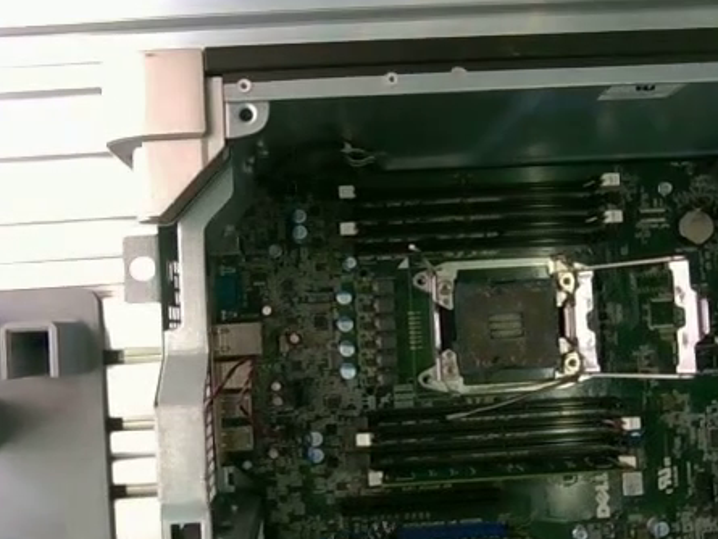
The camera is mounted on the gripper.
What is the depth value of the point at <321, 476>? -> 0.353 metres
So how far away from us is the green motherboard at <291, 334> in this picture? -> 0.350 metres
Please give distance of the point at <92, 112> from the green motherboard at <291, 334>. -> 0.182 metres
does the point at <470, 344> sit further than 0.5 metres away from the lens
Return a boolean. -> False
